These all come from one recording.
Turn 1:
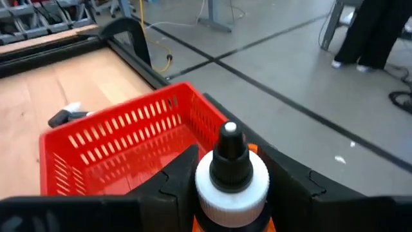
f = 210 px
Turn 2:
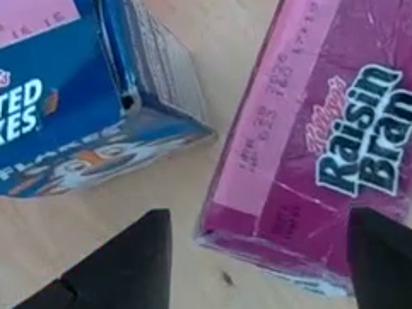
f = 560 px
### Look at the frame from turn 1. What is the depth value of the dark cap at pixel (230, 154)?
69 millimetres

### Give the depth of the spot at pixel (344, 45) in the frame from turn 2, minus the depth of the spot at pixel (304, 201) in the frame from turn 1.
59 millimetres

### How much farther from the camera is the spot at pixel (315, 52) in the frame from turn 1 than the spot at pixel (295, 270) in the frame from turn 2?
2012 millimetres

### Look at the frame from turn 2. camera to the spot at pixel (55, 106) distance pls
130 millimetres

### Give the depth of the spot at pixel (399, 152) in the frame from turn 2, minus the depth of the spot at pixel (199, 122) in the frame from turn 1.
-114 millimetres

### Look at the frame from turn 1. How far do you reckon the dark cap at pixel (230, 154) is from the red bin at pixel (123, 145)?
195 millimetres

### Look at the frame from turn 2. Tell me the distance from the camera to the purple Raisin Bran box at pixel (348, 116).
120 millimetres

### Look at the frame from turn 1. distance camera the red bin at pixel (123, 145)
234 millimetres

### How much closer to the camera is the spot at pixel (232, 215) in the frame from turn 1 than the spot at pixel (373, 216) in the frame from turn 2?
31 millimetres

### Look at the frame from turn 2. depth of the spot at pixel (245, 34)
243 millimetres

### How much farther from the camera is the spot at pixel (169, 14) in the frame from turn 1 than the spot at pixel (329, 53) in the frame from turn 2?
3142 millimetres

